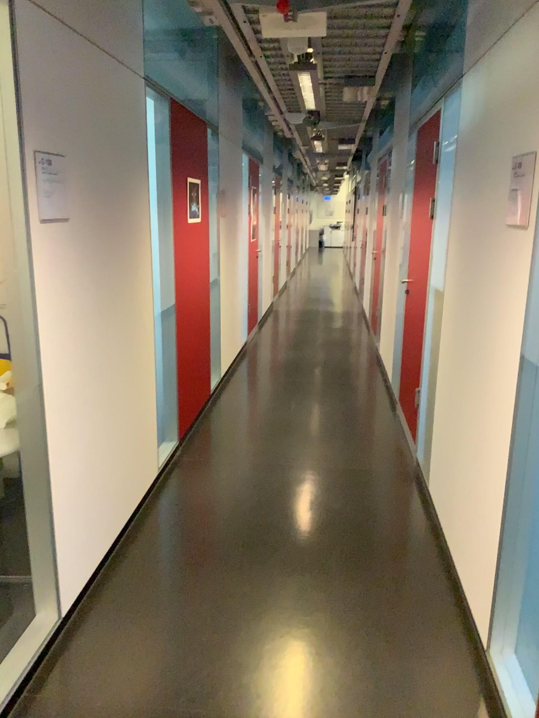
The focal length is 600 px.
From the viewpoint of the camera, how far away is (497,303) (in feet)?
6.47

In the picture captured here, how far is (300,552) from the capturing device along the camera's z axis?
277cm

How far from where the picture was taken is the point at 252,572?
261cm

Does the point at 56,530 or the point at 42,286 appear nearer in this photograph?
the point at 42,286

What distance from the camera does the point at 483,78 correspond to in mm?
2256

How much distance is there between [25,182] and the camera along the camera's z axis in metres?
1.82

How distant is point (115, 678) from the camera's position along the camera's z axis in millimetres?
1992

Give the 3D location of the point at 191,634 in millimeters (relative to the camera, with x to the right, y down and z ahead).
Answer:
(-287, 1049, 2215)

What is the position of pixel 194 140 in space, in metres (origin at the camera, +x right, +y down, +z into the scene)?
(-0.51, -1.45, 4.09)

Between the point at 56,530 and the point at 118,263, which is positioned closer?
the point at 56,530

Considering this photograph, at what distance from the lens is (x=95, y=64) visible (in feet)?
7.53

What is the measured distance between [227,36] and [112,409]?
181 cm

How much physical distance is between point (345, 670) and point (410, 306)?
110 inches

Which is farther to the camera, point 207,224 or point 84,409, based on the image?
point 207,224

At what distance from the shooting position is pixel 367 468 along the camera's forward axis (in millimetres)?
3691

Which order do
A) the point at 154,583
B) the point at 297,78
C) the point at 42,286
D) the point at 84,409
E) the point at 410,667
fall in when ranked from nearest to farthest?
the point at 42,286 < the point at 410,667 < the point at 84,409 < the point at 154,583 < the point at 297,78

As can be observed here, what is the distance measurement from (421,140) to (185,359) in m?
2.16

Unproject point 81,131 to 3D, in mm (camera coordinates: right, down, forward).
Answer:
(-681, -799, 2176)

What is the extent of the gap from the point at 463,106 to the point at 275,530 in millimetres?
2172

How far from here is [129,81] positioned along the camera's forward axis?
2.71m

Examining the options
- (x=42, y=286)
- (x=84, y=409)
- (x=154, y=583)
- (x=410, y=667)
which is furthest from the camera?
(x=154, y=583)

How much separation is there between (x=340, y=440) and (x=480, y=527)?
209 cm

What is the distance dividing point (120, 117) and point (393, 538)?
91.0 inches
